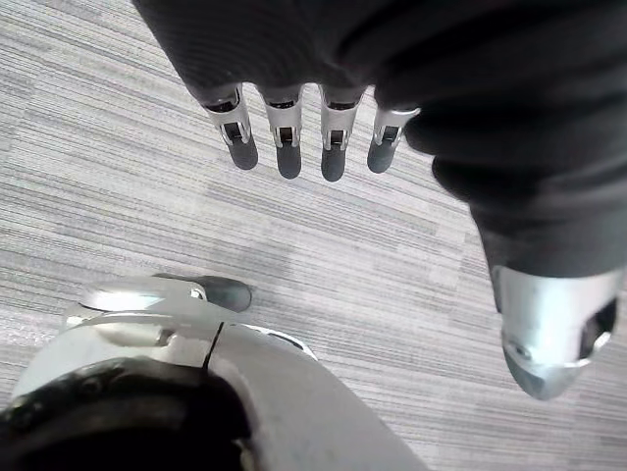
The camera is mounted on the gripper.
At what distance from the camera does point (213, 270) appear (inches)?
21.7 in
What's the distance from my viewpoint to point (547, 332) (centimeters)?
7.9 cm
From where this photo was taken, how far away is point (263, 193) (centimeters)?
59.3 cm
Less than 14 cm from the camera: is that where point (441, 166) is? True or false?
True
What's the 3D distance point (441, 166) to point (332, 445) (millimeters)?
92 mm
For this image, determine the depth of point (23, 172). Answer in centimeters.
49.5 cm
